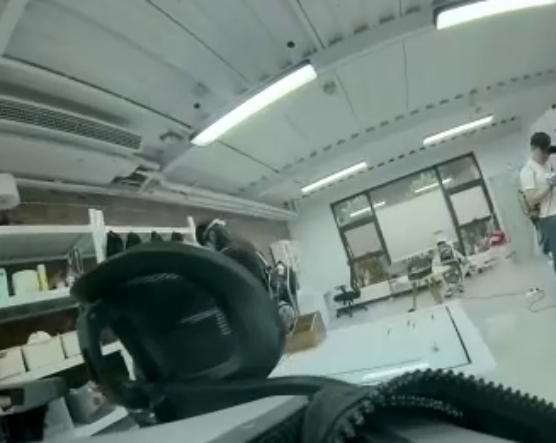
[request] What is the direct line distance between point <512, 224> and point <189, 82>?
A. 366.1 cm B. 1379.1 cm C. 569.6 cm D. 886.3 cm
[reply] C
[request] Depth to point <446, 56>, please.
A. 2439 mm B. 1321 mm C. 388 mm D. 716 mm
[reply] A
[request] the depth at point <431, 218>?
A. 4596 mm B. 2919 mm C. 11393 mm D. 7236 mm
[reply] A
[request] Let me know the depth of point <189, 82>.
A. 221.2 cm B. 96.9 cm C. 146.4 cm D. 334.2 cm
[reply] A
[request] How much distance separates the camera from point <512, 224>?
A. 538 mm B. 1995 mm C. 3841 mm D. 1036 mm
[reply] C
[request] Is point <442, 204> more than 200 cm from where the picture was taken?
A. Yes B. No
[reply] A
